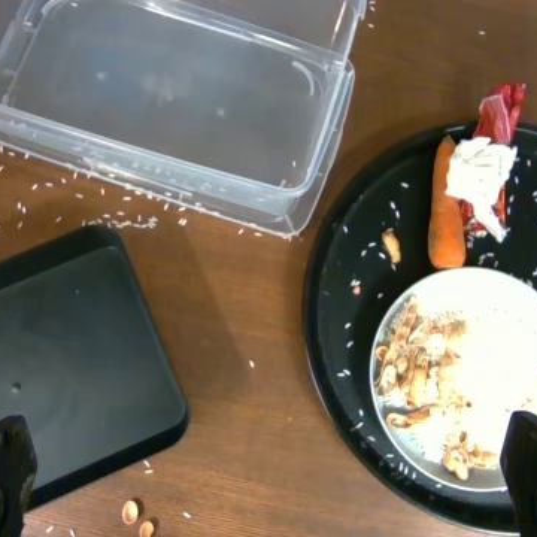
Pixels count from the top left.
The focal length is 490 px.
- Ignoring left-right and up-down, how far ahead of the fingers along the gripper's axis is the bowl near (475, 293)? Measure in centimetres.
- Roughly 30.8 cm.
- Is the bowl on the gripper's right or left side?
- The bowl? right.
